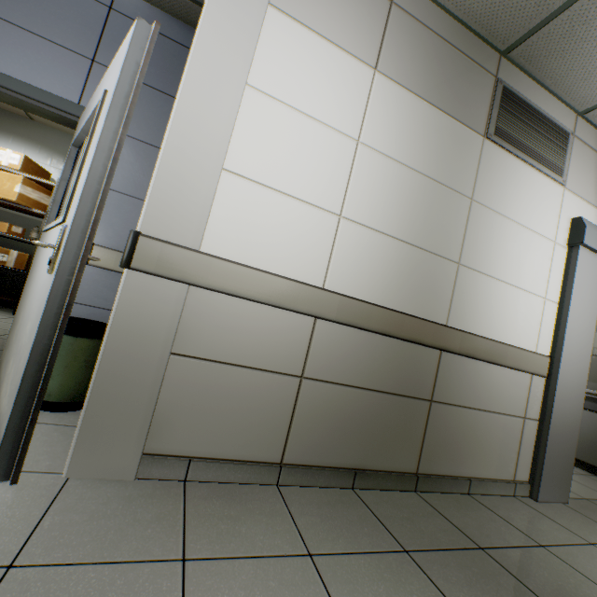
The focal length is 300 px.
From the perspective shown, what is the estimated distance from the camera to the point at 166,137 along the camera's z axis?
147 cm

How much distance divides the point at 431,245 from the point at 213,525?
2027 millimetres

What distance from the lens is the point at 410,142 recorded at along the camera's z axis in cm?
202

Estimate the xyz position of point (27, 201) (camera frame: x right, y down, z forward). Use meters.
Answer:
(-4.25, -1.53, 4.68)

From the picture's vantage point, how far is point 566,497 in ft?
8.14

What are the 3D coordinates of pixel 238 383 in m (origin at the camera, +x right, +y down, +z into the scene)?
(-0.33, 0.46, 1.62)

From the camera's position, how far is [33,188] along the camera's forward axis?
186 inches

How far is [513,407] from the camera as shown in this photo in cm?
238

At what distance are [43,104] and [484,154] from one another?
11.2ft

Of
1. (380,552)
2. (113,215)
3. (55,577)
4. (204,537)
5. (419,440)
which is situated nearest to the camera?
(55,577)

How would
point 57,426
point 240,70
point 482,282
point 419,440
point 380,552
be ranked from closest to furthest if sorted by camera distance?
point 380,552
point 240,70
point 57,426
point 419,440
point 482,282

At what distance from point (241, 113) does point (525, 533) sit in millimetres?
2991

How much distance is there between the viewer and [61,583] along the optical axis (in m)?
0.88

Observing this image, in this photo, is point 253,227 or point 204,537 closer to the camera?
point 204,537

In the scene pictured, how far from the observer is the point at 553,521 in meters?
2.08

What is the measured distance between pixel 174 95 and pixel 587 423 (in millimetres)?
5921

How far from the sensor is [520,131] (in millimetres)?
2389

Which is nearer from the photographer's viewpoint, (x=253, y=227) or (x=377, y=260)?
(x=253, y=227)

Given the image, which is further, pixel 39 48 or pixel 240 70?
pixel 39 48

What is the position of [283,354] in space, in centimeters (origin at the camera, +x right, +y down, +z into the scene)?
(-9, 32, 171)

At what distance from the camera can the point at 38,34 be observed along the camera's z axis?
2324mm

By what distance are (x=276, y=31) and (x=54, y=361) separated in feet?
6.67

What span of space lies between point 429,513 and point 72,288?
7.34ft
